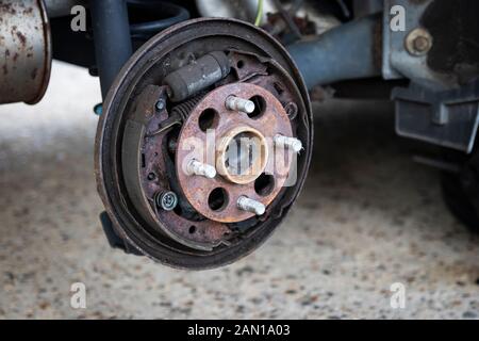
Estimate depth: the lug stud at pixel 250,206. 1.20 metres
Estimate depth: the wheel stud thread at pixel 201,169. 1.16 metres
Estimate depth: the surface at 23,77. 1.23 metres
Estimate depth: the surface at 117,148. 1.17 metres
Estimate depth: the surface at 242,201. 1.20 metres
Estimate depth: the surface at 273,184. 1.23 metres
